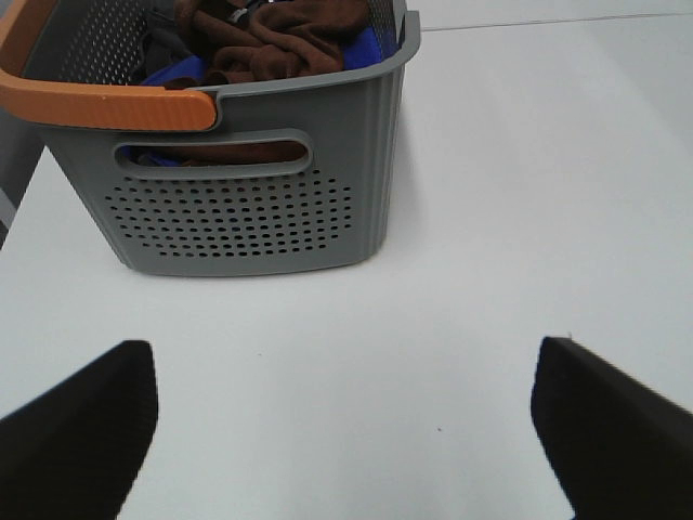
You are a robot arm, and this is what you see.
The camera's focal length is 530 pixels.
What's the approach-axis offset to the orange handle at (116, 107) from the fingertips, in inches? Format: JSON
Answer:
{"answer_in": 8.1}
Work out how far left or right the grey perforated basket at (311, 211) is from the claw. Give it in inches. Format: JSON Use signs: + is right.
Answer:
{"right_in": -0.8}
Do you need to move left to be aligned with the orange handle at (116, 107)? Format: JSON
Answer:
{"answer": true}
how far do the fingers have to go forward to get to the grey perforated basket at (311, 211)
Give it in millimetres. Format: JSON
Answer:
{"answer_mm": 265}
